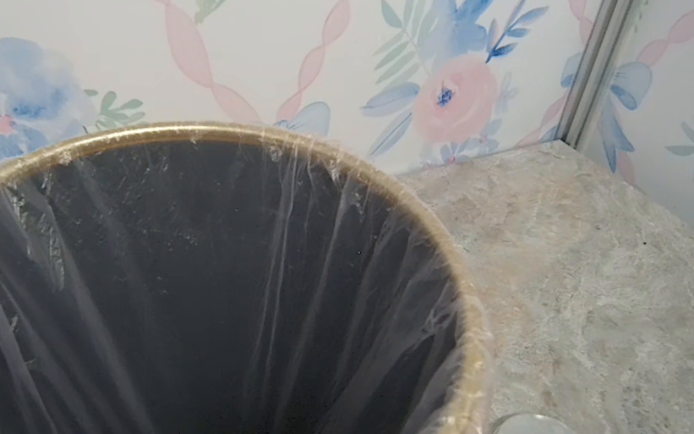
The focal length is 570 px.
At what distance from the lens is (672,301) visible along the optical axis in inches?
25.45

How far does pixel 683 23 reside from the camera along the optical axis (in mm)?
810

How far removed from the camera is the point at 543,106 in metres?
0.923

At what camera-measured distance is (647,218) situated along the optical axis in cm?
76.9

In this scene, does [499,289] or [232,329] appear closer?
[232,329]

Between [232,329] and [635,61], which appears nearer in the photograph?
[232,329]

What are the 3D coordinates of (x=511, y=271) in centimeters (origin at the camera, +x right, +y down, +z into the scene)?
(17.6, 5.8, 65.1)

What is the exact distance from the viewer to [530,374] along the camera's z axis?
1.768 ft

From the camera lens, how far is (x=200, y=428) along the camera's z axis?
0.335 m

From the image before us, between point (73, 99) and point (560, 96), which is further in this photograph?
point (560, 96)

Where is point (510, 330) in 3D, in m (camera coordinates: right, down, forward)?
(0.156, 0.106, 0.579)

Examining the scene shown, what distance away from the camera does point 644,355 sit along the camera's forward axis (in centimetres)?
57.7

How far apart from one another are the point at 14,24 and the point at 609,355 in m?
0.625

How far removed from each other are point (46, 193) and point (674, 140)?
84.2cm

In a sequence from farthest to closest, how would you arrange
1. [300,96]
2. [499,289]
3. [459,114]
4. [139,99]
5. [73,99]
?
[459,114] > [300,96] > [499,289] > [139,99] > [73,99]

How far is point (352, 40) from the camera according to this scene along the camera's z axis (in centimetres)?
68.5

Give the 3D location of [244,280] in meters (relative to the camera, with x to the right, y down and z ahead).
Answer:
(-0.059, 0.034, 0.311)

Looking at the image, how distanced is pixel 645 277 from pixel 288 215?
0.523m

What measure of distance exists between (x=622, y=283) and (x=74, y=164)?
1.933 ft

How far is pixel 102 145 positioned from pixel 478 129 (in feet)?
2.245

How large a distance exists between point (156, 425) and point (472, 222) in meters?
0.487

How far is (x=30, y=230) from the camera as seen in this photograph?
244 millimetres

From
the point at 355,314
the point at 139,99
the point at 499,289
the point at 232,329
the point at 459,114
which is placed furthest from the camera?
the point at 459,114
